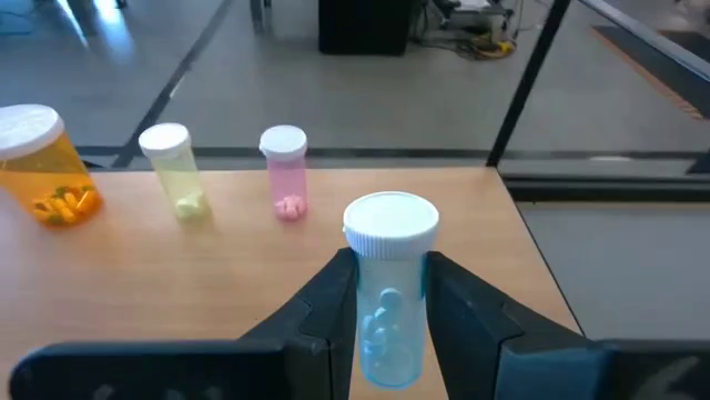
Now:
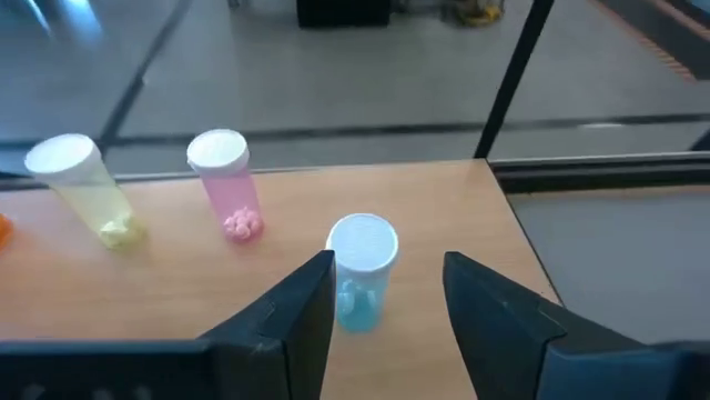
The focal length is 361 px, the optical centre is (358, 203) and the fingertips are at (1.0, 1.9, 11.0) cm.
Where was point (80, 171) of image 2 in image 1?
[179, 150]
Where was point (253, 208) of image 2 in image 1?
[301, 194]
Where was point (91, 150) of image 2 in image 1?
[186, 135]
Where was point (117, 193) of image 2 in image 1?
[195, 174]
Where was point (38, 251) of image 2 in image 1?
[123, 219]
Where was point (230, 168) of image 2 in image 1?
[292, 155]
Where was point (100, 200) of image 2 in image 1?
[183, 177]
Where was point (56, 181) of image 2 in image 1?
[159, 157]
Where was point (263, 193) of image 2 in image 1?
[310, 183]
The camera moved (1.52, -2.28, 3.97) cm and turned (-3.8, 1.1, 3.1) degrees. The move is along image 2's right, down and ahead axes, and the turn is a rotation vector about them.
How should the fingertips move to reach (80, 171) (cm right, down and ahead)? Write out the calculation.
In image 1: (179, 150)
Lens distortion: small
Without the rotation = (179, 150) rotated by (3.8, -1.1, -3.1) degrees = (165, 135)
Disparity in x = 165 − 80 = 85 px
Pixels from centre = 165 − 358 = -193 px
Depth = (focal length × move right − pixels from centre × move ahead) ÷ disparity = (361 × 1.52 − (-193) × 3.97) ÷ 85 = (548.72 − (-766.21)) ÷ 85 = 1314.93 ÷ 85 = 15.5 cm
Right of the camera ≈ -12.1 cm
Down from the camera ≈ -1.4 cm
From the fingertips = (right, down, depth) − fingertips = (-12.1, -1.4, 15.5) − (1.0, 1.9, 11.0) = (-13.1, -3.3, 4.5) cm
Would the fingertips close on that exact spot? no
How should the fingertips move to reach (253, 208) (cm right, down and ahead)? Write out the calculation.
In image 1: (301, 194)
Lens distortion: small
Without the rotation = (301, 194) rotated by (3.8, -1.1, -3.1) degrees = (293, 173)
Disparity in x = 293 − 253 = 40 px
Pixels from centre = 293 − 358 = -65 px
Depth = (focal length × move right − pixels from centre × move ahead) ÷ disparity = (361 × 1.52 − (-65) × 3.97) ÷ 40 = (548.72 − (-258.05)) ÷ 40 = 806.77 ÷ 40 = 20.2 cm
Right of the camera = (x − centre x) × depth ÷ focal length = (253 − 358) × 20.2 ÷ 361 = -5.9 cm
Down from the camera = (y − centre y) × depth ÷ focal length = (208 − 203) × 20.2 ÷ 361 = 0.3 cm
From the fingertips = (right, down, depth) − fingertips = (-5.9, 0.3, 20.2) − (1.0, 1.9, 11.0) = (-6.9, -1.6, 9.2) cm
Would the fingertips close on that exact spot? no
